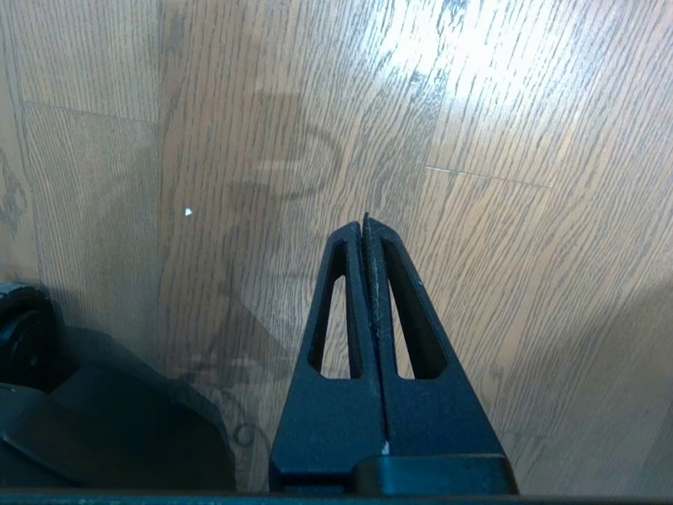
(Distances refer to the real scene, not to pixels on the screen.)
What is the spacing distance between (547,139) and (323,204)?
8.68 inches

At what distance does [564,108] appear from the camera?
41.0 cm

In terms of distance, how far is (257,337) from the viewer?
1.687 ft

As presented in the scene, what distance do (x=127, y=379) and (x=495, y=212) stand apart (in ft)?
1.375

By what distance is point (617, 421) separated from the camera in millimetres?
561

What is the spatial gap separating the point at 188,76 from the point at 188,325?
0.876ft

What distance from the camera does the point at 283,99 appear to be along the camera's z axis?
0.404 m

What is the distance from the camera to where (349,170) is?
0.432 meters

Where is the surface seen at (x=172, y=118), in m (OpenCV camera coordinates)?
(-0.154, -0.125, 0.411)

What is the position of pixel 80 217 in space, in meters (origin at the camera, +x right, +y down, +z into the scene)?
(-0.266, -0.036, 0.452)

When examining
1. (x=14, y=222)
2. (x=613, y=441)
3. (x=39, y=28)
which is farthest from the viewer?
(x=613, y=441)

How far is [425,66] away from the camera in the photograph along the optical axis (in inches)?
15.49

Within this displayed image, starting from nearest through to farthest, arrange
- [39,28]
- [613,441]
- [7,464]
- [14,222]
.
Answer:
[7,464]
[39,28]
[14,222]
[613,441]

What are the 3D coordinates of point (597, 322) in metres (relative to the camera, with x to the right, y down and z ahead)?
(0.291, 0.078, 0.505)

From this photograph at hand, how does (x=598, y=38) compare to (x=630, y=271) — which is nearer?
(x=598, y=38)

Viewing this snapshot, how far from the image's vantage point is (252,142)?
0.420 meters

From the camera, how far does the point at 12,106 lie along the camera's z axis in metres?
0.406

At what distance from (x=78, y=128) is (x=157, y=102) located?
8.3 centimetres

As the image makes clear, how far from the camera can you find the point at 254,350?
522 millimetres

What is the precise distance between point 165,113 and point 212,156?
0.056 meters

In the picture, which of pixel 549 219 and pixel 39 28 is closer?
pixel 39 28

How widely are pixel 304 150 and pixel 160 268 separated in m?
0.203

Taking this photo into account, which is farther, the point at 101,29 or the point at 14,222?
the point at 14,222
